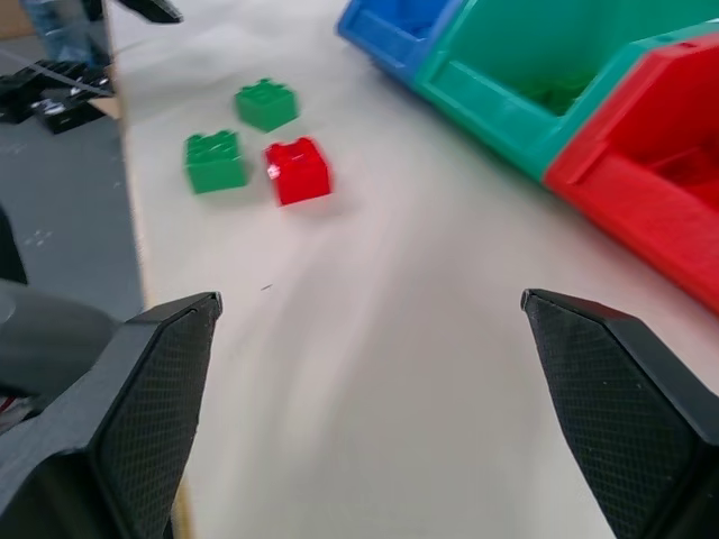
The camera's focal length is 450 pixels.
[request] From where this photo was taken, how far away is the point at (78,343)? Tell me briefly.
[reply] The camera is 41 centimeters from the point at (78,343).
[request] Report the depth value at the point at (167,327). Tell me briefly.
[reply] Its depth is about 7 centimeters.
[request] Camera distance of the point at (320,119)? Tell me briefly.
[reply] Approximately 32 centimeters.
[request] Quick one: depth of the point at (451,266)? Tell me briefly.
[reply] About 21 centimeters.
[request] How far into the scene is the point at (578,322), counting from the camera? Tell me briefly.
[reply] Approximately 8 centimeters.
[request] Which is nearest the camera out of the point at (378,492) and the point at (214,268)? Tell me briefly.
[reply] The point at (378,492) is in front.
